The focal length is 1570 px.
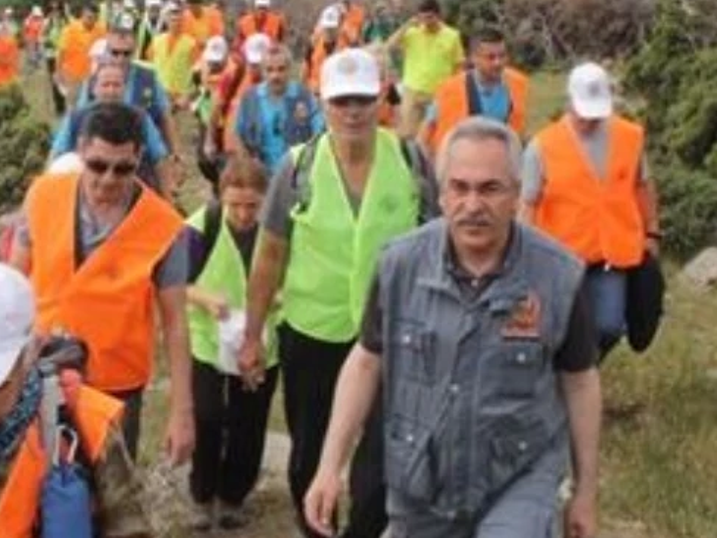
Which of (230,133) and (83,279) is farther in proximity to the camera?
(230,133)

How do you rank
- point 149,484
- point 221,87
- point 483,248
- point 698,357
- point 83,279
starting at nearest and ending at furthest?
point 483,248, point 83,279, point 149,484, point 698,357, point 221,87

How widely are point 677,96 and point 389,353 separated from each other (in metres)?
10.7

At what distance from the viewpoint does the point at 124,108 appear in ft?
16.1

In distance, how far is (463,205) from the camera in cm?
407

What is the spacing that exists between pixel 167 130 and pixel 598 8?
1447 centimetres

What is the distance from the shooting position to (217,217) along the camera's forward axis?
6.26 metres

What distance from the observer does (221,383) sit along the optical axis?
6.34m

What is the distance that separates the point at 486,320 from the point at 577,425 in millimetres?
425

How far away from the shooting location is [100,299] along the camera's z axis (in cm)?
516

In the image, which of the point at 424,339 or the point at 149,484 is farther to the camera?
the point at 149,484

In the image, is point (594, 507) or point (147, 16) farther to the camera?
point (147, 16)

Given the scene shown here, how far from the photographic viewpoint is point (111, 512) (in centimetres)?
319

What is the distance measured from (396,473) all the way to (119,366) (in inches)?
55.3

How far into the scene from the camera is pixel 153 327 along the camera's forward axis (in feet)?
17.9

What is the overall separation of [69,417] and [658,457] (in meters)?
5.00

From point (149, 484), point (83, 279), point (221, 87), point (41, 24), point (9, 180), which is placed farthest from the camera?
point (41, 24)

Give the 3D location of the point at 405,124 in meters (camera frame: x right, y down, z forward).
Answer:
(0.34, -1.06, 11.64)

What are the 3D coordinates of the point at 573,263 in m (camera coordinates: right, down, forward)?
(0.55, -0.02, 4.19)

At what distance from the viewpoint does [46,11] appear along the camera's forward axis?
120 ft

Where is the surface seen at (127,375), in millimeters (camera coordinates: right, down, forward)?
(-802, 371, 5423)

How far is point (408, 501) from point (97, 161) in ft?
4.80

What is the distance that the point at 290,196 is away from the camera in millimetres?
5499
